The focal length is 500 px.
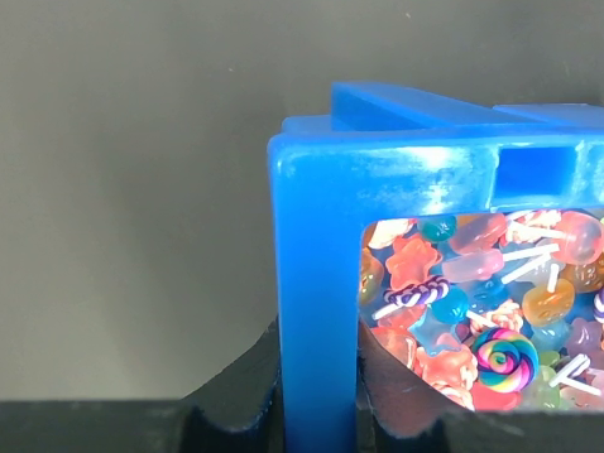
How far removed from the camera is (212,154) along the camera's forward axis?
237 millimetres

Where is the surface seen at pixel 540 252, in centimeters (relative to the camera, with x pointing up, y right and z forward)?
(-1.1, 9.8, 19.9)

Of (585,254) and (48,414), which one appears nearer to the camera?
(48,414)

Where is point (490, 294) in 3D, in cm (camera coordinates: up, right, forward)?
(-2.8, 7.9, 20.2)

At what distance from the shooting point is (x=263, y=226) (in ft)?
0.79

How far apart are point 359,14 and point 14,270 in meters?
0.21

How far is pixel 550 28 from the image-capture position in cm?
22.6

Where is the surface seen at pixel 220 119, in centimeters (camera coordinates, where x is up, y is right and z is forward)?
(5.0, -3.8, 23.5)

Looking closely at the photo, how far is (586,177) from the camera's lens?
0.252 ft

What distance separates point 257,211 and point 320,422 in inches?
6.37

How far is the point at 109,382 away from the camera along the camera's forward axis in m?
0.25

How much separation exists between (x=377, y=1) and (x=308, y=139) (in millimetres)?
181

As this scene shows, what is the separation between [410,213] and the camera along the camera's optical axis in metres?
0.07

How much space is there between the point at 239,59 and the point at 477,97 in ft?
0.37

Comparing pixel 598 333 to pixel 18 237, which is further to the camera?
pixel 18 237

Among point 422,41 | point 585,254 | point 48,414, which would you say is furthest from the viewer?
point 422,41

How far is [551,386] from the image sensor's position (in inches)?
8.27

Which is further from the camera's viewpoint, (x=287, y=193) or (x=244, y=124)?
(x=244, y=124)

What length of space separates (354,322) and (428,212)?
0.02 metres

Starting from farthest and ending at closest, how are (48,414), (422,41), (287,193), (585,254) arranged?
(422,41) > (585,254) > (287,193) > (48,414)

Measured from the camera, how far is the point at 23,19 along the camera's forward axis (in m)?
0.23

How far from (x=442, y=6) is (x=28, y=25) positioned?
7.41 inches

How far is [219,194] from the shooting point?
239 millimetres
